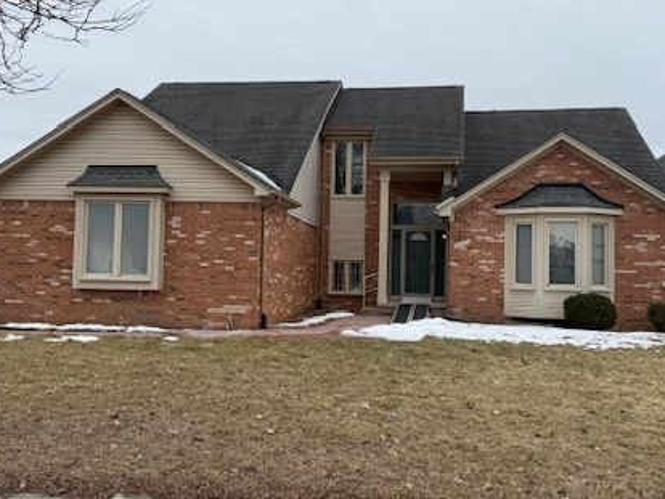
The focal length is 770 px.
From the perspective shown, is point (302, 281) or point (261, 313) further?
point (302, 281)

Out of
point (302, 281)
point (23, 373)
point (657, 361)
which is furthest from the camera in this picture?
point (302, 281)

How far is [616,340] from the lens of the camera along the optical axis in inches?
576

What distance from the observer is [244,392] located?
8759 mm

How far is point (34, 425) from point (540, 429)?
4864 millimetres

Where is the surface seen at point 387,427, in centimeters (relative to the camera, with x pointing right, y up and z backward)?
(53, -172, -747)

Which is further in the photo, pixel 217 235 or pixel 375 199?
pixel 375 199

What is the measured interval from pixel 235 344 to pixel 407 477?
23.1 feet

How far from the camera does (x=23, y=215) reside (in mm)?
16205

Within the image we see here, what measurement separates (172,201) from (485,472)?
10.9 meters

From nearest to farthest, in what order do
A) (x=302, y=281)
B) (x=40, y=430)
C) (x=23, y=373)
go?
(x=40, y=430), (x=23, y=373), (x=302, y=281)

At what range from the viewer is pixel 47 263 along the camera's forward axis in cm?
1615

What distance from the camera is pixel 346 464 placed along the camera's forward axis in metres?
6.36

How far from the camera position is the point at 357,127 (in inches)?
868

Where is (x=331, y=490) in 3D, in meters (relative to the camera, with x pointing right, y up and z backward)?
(-0.01, -1.80, -5.81)

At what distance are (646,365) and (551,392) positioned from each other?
329 centimetres

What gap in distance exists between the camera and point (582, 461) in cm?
650

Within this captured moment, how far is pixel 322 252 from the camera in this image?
872 inches

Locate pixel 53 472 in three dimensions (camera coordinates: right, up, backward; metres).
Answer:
(-2.22, -1.78, -6.20)

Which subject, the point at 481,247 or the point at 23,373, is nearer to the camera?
the point at 23,373

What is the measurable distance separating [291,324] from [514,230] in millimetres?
5560

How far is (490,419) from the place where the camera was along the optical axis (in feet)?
25.8

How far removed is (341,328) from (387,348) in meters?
3.51
